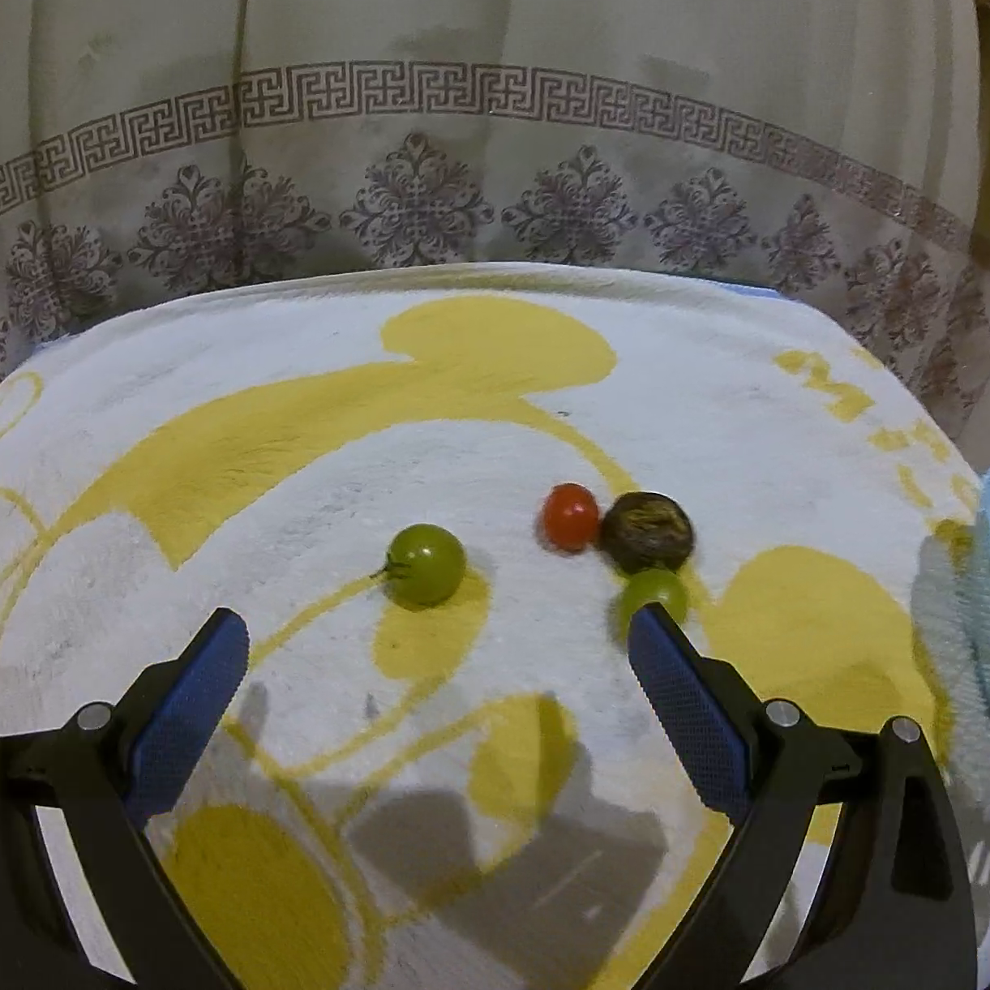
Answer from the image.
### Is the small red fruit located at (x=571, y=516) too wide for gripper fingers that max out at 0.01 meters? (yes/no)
yes

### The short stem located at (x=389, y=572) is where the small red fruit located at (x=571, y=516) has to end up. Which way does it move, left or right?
left

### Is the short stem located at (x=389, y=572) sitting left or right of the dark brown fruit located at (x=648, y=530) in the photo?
left

